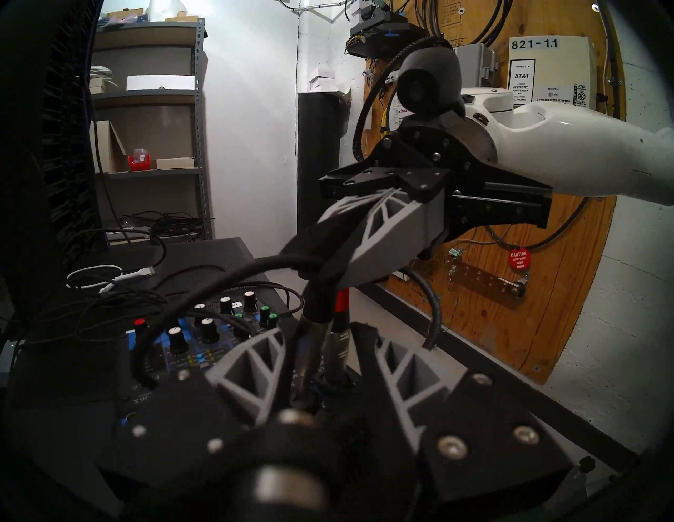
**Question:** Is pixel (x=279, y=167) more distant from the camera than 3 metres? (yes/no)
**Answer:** No

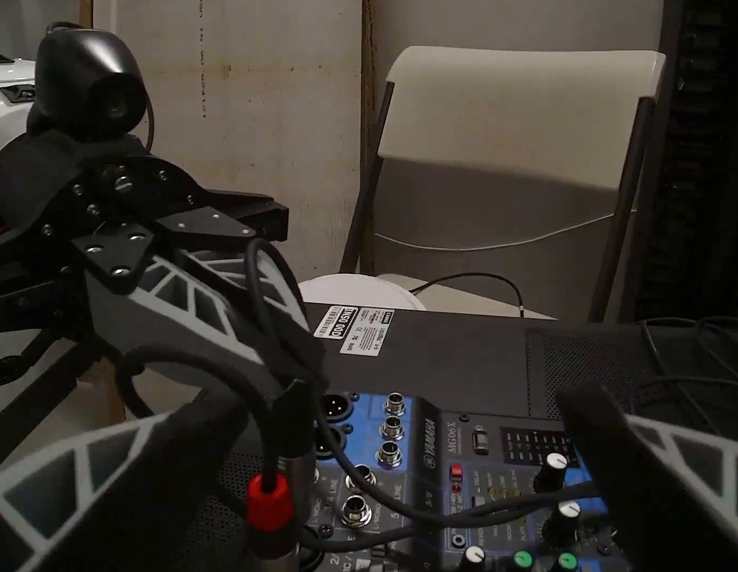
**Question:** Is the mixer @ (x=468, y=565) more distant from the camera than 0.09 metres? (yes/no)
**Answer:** Yes

